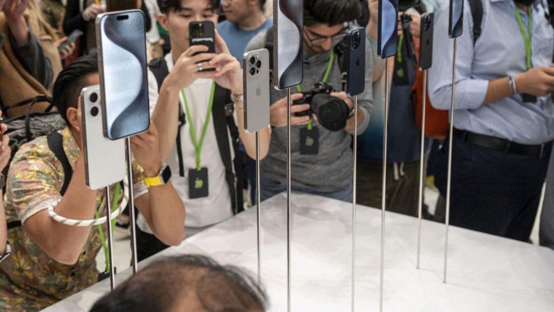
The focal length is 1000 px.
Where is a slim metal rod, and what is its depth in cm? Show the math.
Location: (448, 164)
Endpoints: (444, 282), (454, 39)
Apparent size = √((454 - 444)² + (282 - 39)²) = 243 px
Real size ≈ 48.0 cm
Distance from the camera = focal length · real size / apparent size = 1000 · 48.0 / 243 = 197.5 cm
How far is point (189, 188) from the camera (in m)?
2.310
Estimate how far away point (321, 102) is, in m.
2.245
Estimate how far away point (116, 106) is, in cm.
140.7
